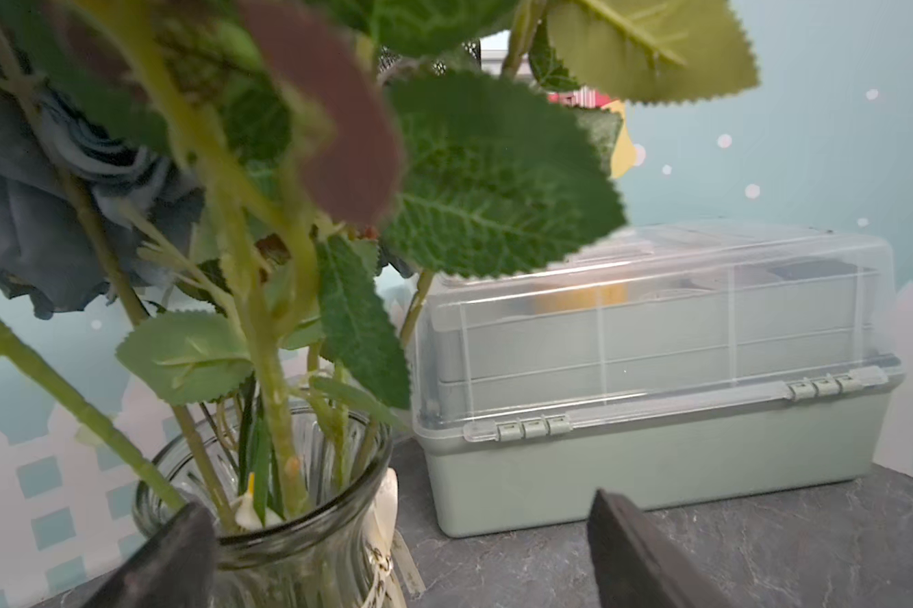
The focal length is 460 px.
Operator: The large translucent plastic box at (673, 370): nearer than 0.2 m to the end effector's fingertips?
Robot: No.
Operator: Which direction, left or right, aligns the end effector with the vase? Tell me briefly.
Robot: My answer: left.
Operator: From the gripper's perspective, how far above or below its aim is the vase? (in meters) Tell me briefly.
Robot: Approximately 0.064 m down.
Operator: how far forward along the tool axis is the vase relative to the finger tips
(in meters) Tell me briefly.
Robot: The vase: 0.030 m.
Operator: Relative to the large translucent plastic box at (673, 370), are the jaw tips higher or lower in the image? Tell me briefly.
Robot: In the image, the jaw tips appear lower than the large translucent plastic box at (673, 370).
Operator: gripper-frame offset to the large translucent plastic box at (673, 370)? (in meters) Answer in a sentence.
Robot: Shift 0.225 m right, 0.149 m down and 0.238 m forward.
